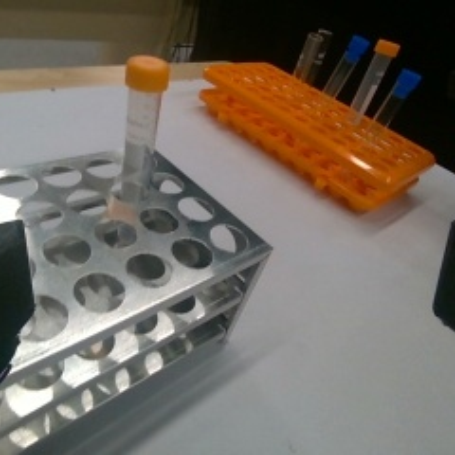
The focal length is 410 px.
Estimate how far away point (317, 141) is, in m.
0.386
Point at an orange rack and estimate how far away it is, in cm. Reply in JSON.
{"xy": [359, 162], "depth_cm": 36.8}
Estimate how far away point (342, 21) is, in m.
1.175
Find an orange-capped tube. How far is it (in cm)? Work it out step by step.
Location: (146, 69)
Edges: (142, 196), (147, 56)
Apparent size = √((147 - 142)² + (196 - 56)²) = 140 px
Real size ≈ 6.6 cm
Depth = focal length × real size / apparent size = 410 × 6.6 / 140 = 19.3 cm
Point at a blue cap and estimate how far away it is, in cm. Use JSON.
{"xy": [408, 80], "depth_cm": 33.5}
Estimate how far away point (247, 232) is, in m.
0.200
